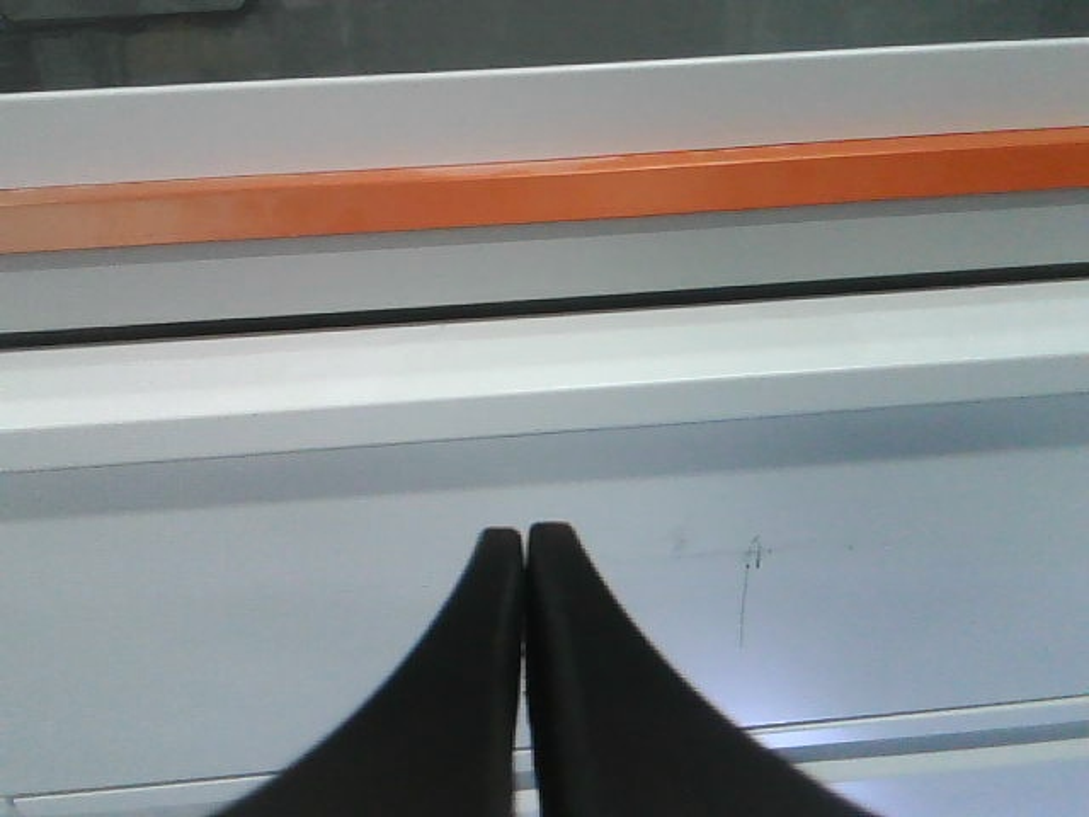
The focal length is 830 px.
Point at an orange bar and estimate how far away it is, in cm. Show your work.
Pixel: (133, 213)
Edge pixels: (542, 161), (546, 221)
Apparent size = sqrt((546 - 542)^2 + (221 - 161)^2) = 60 px
Actual size: about 2.5 cm
Distance from the camera = focal length * actual size / apparent size = 830 * 2.5 / 60 = 34.6 cm
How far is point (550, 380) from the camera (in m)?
0.34
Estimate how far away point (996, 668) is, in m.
0.43
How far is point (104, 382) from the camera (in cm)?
34.0
